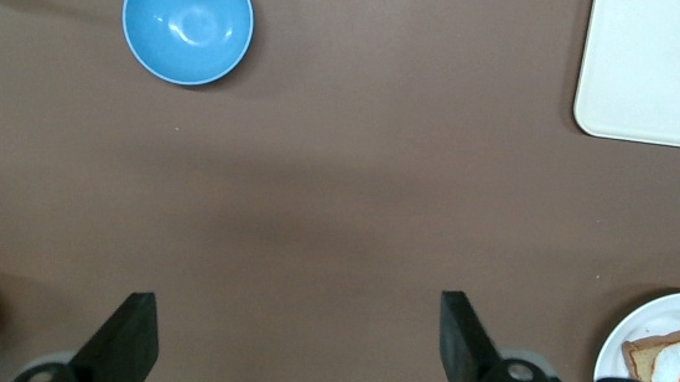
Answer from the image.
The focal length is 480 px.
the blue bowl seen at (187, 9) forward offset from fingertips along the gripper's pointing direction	38 cm
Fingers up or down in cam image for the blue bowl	Up
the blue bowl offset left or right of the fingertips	Left: 15 cm
